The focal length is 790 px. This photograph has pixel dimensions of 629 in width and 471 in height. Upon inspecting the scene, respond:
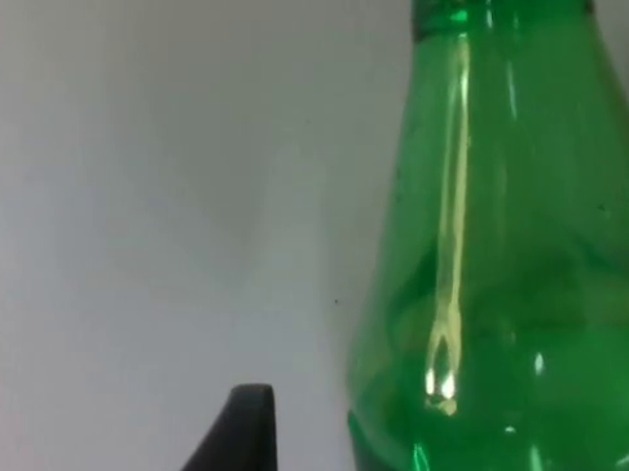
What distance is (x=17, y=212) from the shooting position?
0.156 metres

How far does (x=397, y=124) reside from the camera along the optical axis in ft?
0.495

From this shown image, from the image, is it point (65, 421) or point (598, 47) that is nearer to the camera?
point (598, 47)

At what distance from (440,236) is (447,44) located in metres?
0.035

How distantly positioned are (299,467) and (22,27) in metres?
0.104

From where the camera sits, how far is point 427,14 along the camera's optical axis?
142mm

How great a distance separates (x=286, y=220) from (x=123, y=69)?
0.139 feet

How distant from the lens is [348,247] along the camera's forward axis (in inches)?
6.18

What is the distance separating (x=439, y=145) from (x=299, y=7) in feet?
0.119

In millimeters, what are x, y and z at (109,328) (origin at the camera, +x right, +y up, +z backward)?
(-42, -19, -162)

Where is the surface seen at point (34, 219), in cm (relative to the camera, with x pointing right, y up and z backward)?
(-5.5, 0.3, -15.6)

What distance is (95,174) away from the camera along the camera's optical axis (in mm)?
154

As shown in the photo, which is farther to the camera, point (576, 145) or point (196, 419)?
point (196, 419)

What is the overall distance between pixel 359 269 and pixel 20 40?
7.8 cm

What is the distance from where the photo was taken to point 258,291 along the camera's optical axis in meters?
0.159

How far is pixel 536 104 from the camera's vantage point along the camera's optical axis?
0.140 m

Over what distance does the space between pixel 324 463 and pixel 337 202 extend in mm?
56

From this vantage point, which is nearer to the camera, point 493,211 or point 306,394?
point 493,211

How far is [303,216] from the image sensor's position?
15.5 cm

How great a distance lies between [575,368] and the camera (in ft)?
0.439

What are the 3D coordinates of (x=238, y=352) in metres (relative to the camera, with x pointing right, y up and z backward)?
(-0.016, -0.024, -0.163)
